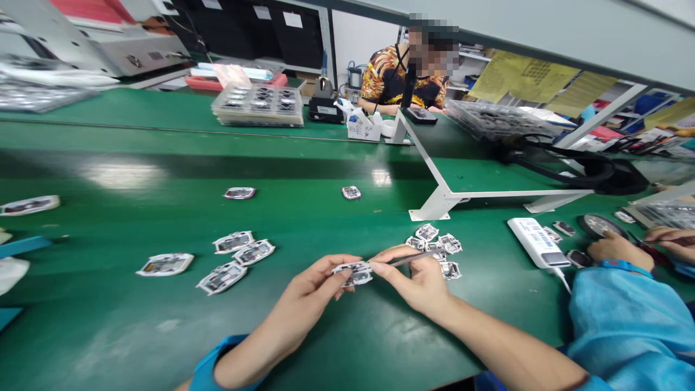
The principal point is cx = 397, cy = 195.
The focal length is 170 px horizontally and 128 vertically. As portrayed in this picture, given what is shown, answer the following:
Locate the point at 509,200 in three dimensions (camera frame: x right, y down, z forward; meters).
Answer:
(0.338, 0.020, 0.521)

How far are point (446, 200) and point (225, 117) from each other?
71.7 centimetres

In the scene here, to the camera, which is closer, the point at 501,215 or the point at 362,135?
the point at 501,215

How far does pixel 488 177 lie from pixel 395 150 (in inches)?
15.33

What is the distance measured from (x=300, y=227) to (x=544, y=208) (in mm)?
640

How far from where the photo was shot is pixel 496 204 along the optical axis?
1.650ft

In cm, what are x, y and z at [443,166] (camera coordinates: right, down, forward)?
(9.3, -7.9, 34.7)

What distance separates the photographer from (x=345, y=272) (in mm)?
228

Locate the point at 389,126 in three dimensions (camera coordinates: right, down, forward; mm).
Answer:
(-31, -338, 637)

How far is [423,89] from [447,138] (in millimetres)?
700

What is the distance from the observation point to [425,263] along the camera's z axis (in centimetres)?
21.7

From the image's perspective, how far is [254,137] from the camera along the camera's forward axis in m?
0.531

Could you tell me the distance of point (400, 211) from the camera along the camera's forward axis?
415 millimetres

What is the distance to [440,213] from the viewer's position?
37.7cm

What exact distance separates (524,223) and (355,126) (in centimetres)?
62.1

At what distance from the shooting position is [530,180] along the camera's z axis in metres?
0.368

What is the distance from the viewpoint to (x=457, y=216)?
1.460ft

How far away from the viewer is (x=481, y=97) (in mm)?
541

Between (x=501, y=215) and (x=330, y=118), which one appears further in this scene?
(x=330, y=118)

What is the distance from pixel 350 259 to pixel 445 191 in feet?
0.678
